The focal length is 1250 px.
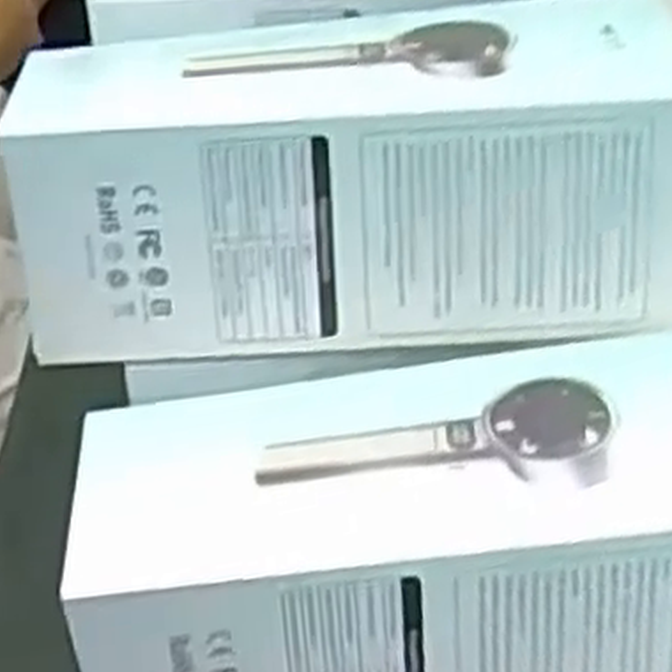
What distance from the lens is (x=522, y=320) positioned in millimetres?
297

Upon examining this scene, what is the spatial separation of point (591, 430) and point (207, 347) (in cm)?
9.3

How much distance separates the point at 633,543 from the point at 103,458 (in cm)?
11.6

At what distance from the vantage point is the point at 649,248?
0.958 ft

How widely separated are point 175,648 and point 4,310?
64.2 centimetres

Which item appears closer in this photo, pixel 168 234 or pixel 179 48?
pixel 168 234

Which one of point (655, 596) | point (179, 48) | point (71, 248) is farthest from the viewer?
point (179, 48)

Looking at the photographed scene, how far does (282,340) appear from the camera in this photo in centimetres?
29.8

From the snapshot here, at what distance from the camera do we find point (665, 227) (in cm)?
29.1

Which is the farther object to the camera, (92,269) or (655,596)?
(92,269)

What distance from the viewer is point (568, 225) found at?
0.289m

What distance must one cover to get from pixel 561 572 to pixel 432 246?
0.270ft

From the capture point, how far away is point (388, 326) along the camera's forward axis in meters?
0.295

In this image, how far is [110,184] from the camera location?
276 mm

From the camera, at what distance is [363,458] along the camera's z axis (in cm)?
27.1

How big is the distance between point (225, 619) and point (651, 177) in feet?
0.456

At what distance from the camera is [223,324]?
0.296 m

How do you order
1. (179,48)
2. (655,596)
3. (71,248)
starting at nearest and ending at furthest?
(655,596) → (71,248) → (179,48)

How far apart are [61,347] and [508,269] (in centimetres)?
10.7

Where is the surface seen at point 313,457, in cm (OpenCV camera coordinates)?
(-0.5, 2.6, 27.1)

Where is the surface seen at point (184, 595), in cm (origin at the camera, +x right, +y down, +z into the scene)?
(-3.0, 5.1, 24.6)

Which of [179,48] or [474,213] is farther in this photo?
[179,48]

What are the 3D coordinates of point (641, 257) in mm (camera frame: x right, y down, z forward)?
(72, -19, 292)
